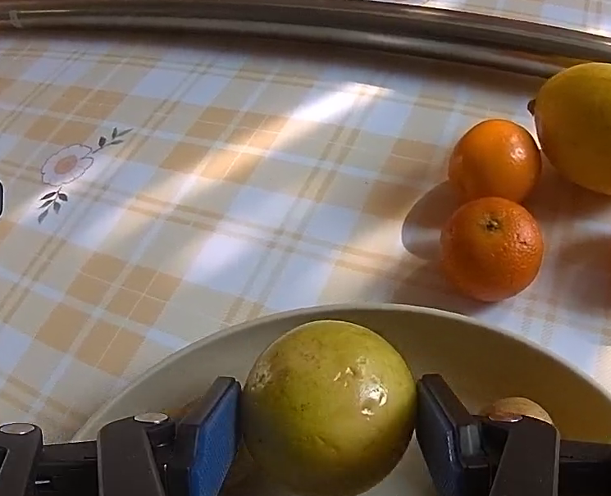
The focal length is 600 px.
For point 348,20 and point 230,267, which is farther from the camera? Point 348,20
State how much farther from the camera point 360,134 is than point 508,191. About 6.0 centimeters
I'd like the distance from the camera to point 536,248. About 20.5 centimeters
